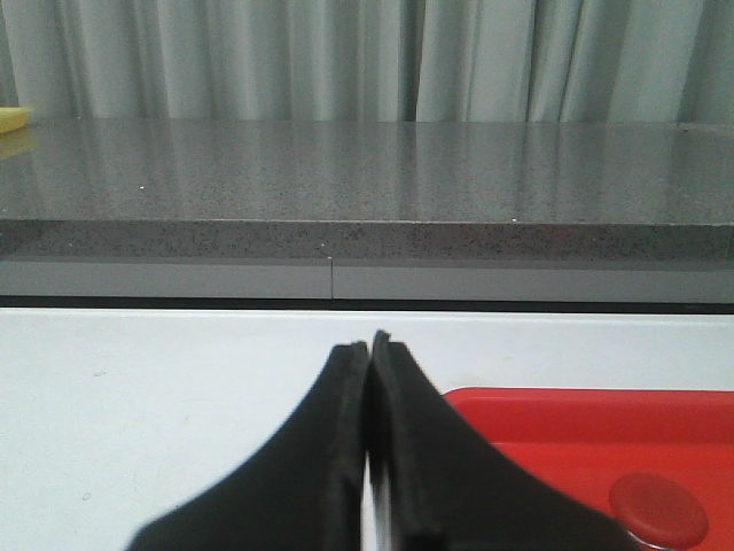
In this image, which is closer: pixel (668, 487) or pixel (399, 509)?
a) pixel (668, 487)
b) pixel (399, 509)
b
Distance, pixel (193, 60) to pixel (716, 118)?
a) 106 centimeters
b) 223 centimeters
a
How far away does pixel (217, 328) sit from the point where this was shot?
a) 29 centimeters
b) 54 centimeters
b
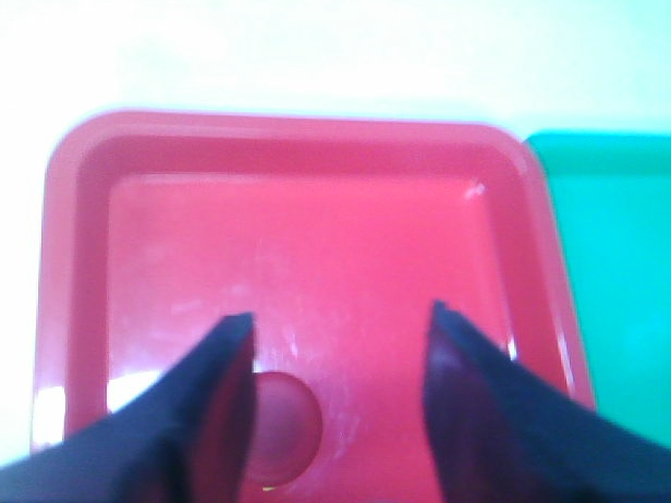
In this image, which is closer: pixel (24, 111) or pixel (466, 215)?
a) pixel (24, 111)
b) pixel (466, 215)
a
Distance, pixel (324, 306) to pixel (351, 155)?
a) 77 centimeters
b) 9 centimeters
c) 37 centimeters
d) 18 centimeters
b
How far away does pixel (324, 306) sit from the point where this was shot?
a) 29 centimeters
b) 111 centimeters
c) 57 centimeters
a
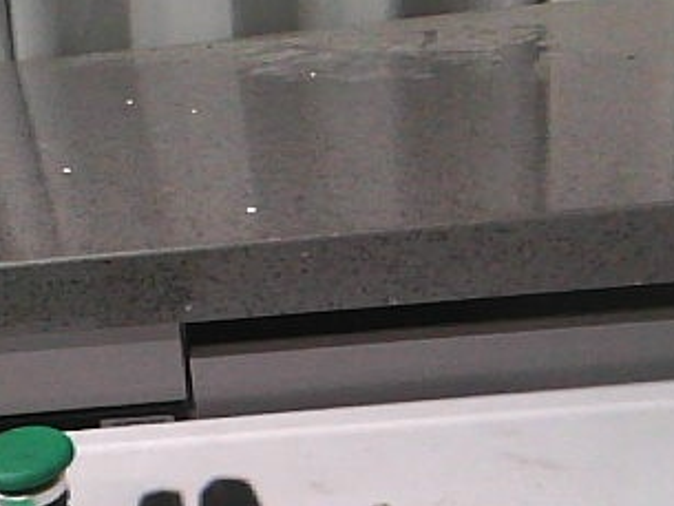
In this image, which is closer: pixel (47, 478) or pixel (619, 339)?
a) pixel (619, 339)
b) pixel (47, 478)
b
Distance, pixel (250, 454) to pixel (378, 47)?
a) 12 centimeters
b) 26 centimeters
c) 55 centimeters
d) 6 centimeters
c
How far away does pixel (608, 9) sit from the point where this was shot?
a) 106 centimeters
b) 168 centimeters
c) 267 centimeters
a
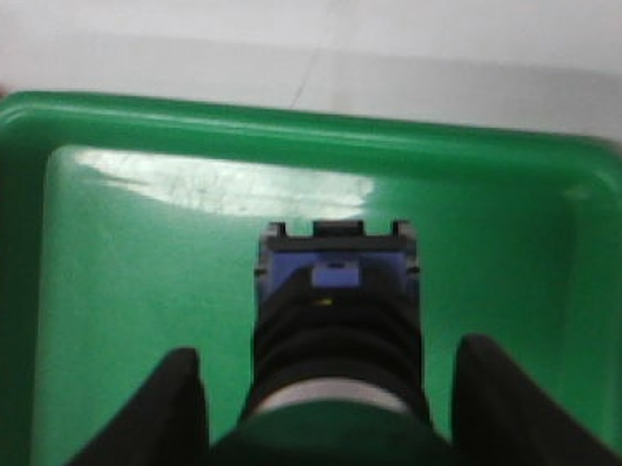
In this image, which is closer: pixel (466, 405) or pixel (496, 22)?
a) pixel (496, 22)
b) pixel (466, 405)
b
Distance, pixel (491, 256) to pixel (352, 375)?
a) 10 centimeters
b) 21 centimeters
b
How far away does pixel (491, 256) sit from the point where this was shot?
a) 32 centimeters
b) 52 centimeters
a
